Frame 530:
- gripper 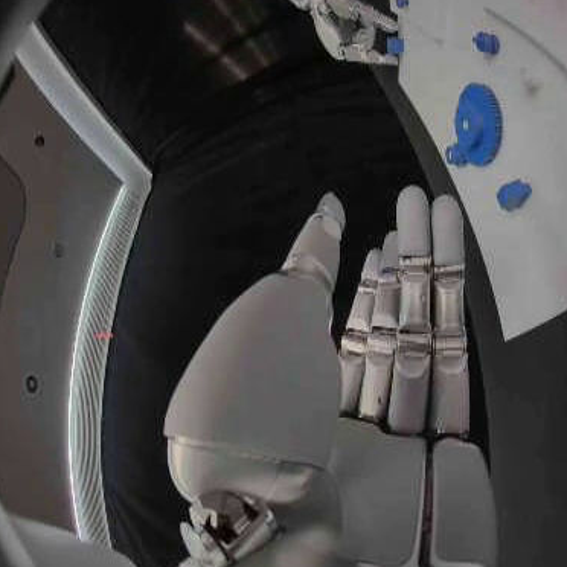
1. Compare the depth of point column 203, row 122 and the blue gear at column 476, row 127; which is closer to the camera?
The blue gear at column 476, row 127
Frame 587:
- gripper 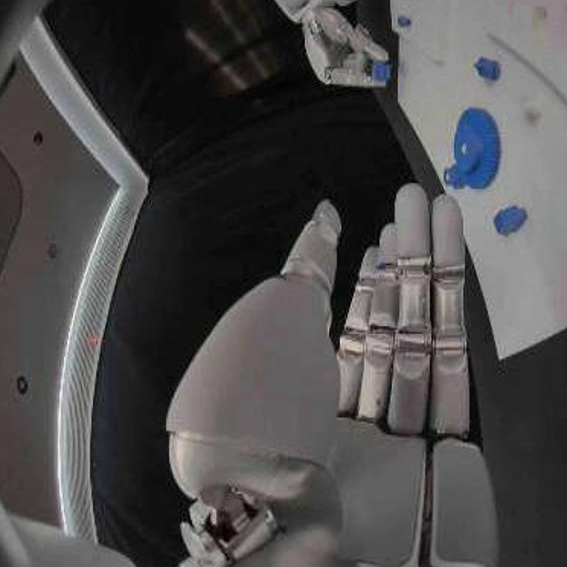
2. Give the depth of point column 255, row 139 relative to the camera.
1194 mm
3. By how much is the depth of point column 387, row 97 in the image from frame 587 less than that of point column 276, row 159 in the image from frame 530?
669 mm
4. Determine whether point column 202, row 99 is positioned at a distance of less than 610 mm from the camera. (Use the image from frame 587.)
No
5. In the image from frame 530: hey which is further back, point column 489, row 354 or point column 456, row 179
Point column 456, row 179
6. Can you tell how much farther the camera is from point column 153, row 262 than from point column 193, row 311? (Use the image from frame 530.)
262 mm
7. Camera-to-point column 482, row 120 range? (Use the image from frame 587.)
98 mm
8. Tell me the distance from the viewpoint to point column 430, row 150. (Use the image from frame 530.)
220 mm
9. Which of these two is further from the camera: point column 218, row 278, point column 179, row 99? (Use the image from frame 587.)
Point column 179, row 99
